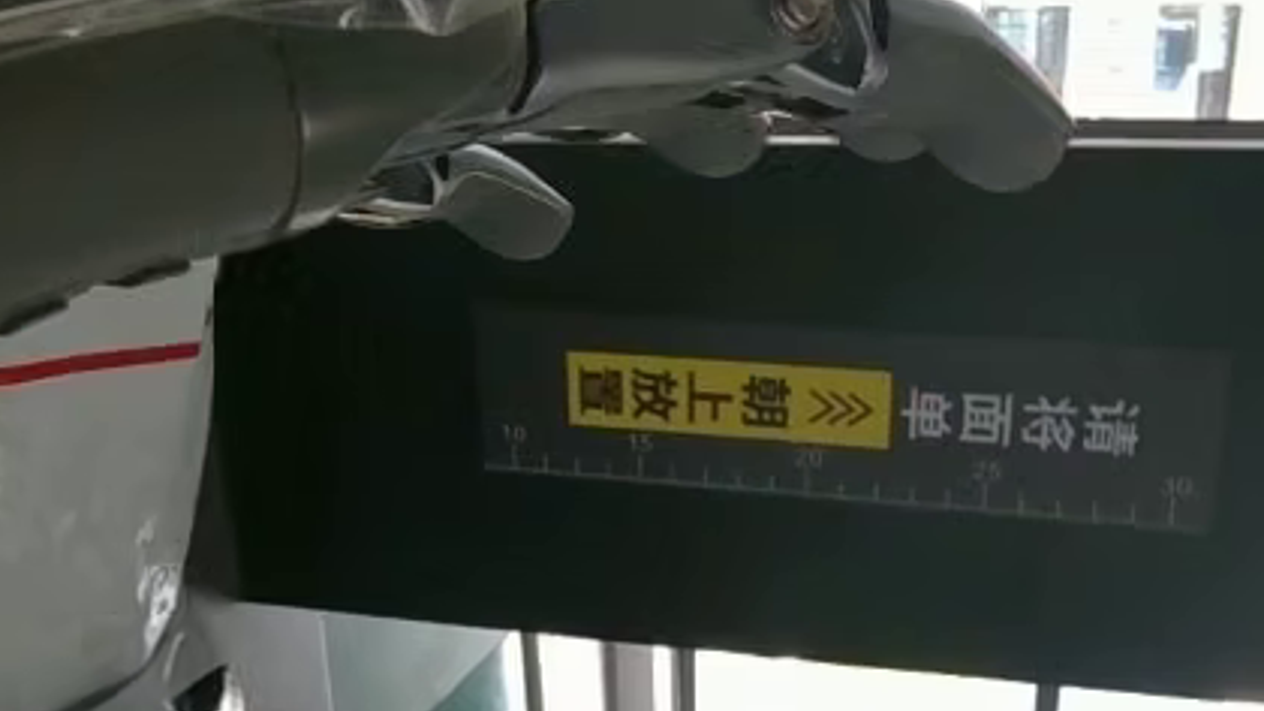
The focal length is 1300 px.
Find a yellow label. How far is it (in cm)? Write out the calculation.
Position in the image: (636, 393)
Edge pixels: (568, 390), (892, 410)
Apparent size = √((892 - 568)² + (410 - 390)²) = 325 px
Physical size ≈ 8.8 cm
Depth = focal length · physical size / apparent size = 1300 · 8.8 / 325 = 35.2 cm
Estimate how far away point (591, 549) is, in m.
0.37
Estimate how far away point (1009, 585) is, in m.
0.35
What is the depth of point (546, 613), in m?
0.38
